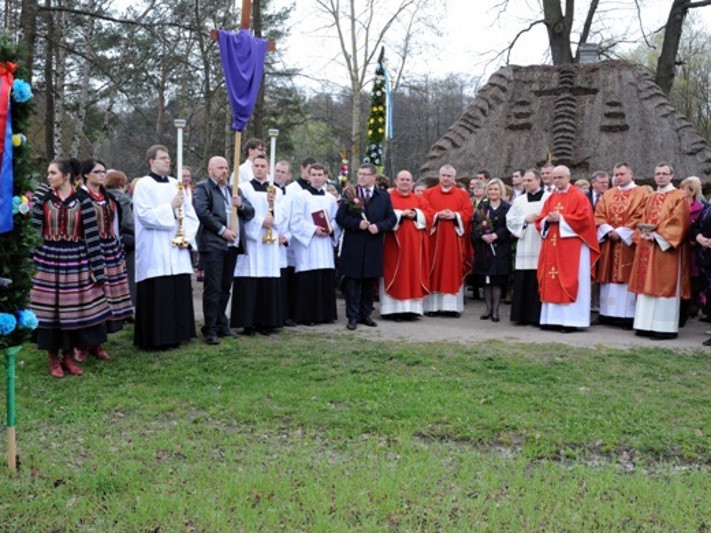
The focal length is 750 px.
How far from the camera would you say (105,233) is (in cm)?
762

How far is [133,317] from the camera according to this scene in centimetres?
887

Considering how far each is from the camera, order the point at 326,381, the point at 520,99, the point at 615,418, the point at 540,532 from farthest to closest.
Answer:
the point at 520,99
the point at 326,381
the point at 615,418
the point at 540,532

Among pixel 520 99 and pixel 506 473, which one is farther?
pixel 520 99

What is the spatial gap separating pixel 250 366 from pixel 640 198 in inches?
219

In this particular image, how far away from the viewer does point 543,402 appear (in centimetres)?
598

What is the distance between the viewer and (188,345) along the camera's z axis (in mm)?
8157

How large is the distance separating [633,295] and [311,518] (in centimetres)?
722

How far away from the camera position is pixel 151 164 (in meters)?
7.74

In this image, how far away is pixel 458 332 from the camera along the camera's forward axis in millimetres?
9270

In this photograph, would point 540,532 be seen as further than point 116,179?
No

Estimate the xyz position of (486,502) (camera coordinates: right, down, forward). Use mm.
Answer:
(720, 1300, 4132)

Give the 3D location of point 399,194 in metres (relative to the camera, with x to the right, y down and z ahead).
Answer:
(0.62, -1.00, 10.44)

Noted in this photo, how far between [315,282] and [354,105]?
21295 mm

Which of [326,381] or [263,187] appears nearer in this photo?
[326,381]

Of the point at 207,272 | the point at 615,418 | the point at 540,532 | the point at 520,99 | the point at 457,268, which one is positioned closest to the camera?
the point at 540,532

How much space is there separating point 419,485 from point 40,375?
420 cm

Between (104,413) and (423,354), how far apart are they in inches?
127

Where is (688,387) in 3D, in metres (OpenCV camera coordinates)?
(2.96, 1.07, 6.59)

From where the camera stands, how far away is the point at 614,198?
9952mm

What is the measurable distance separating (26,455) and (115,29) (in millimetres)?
21247

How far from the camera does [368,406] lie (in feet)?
19.3

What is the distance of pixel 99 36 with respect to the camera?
71.7 feet
